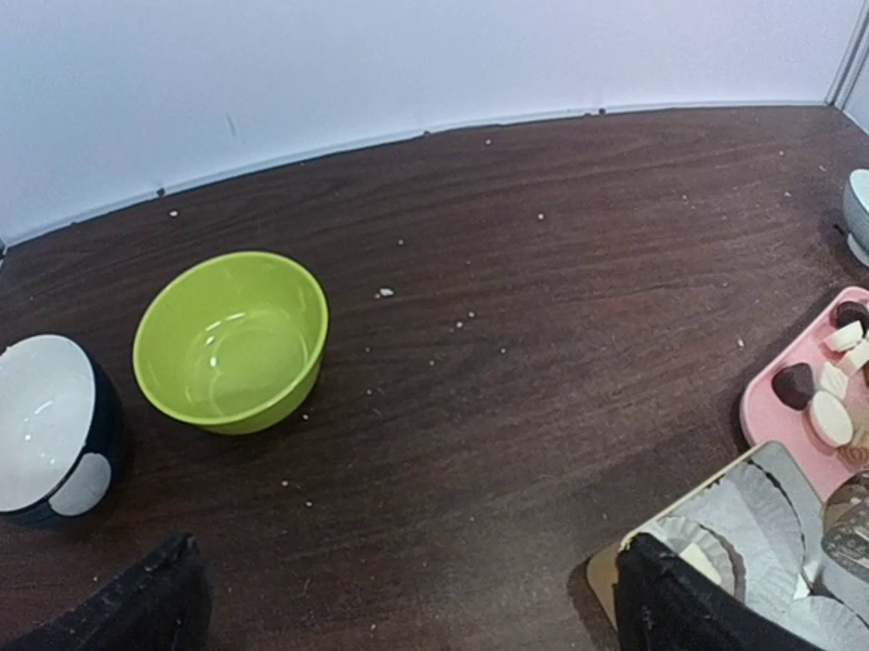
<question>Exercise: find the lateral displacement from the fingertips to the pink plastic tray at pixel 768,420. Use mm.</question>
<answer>Approximately 226 mm right.</answer>
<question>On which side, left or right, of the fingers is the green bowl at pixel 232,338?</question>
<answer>It's left for the green bowl at pixel 232,338.</answer>
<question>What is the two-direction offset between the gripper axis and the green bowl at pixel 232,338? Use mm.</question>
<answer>Move 113 mm left and 54 mm down.</answer>
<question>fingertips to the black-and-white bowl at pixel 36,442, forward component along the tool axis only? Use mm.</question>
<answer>125 mm from the fingertips.</answer>
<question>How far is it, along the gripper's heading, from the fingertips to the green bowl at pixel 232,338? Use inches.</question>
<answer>8.0 in or so.</answer>
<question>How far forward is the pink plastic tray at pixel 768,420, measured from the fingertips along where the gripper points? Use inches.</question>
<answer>Around 5.6 in to go.</answer>
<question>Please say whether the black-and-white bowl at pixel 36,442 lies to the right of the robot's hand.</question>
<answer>no</answer>
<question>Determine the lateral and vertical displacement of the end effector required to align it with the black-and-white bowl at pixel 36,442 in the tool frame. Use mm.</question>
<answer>Go 235 mm left and 91 mm down.</answer>
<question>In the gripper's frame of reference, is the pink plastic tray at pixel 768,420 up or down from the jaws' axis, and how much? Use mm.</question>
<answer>You'd move 82 mm down.</answer>
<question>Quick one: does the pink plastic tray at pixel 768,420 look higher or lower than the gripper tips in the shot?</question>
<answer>In the shot, the pink plastic tray at pixel 768,420 appears higher than the gripper tips.</answer>
